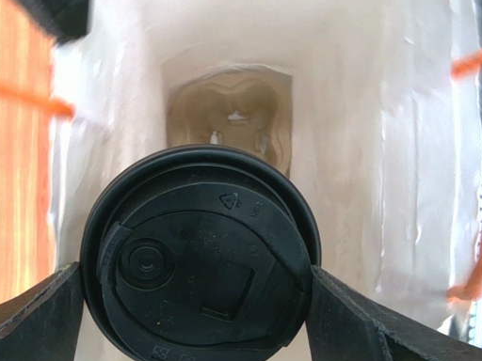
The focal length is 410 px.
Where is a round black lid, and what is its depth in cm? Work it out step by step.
Position in the image: (201, 245)
Opposite edges: (81, 260), (319, 260)
Size in the image = 319 − 81 = 238 px
Real size ≈ 8.2 cm
Distance = focal length × real size / size in the image = 410 × 8.2 / 238 = 14.1 cm
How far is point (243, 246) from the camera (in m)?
0.132
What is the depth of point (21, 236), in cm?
43.4
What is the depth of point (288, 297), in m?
0.135
